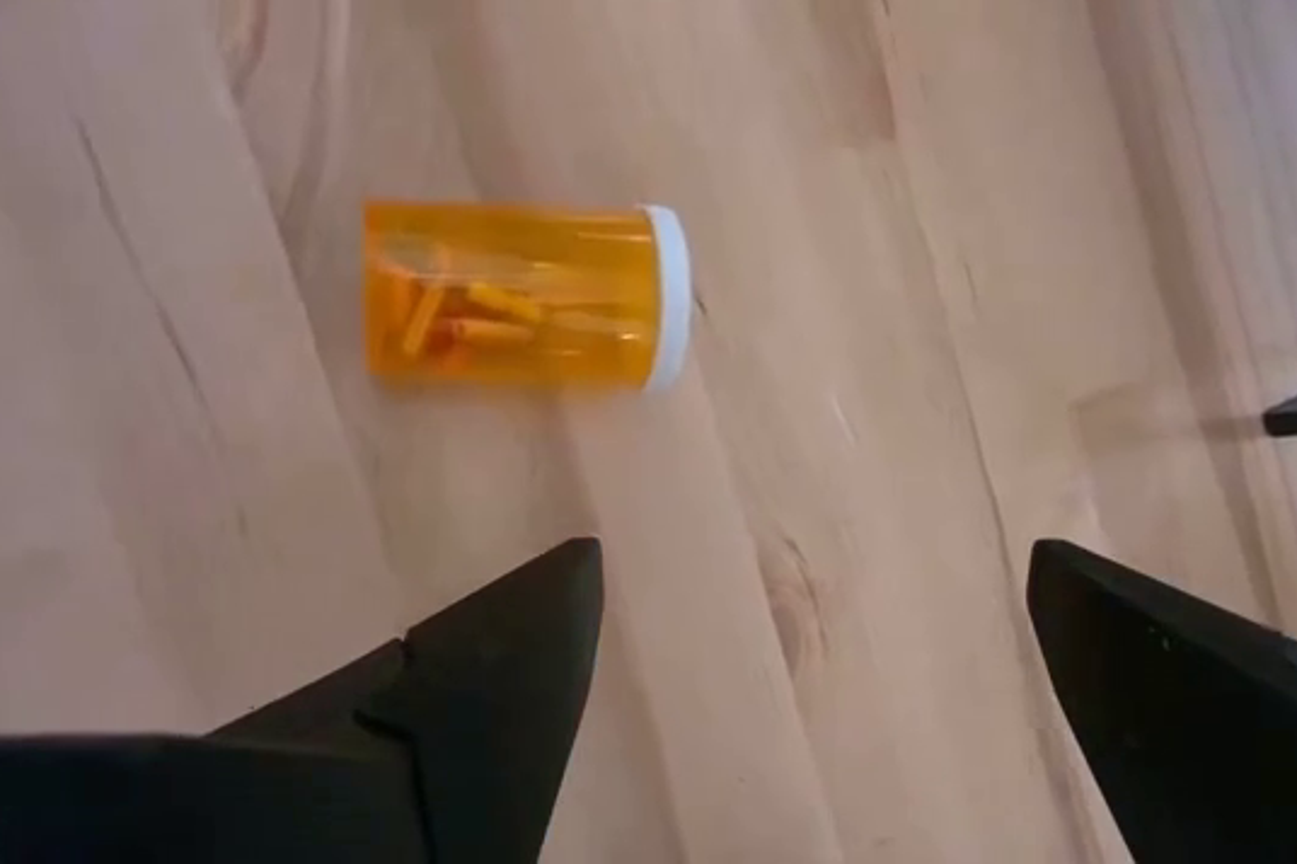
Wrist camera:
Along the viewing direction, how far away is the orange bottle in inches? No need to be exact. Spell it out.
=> seven inches
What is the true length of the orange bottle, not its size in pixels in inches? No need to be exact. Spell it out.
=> three inches
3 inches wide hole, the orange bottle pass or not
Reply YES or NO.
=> YES
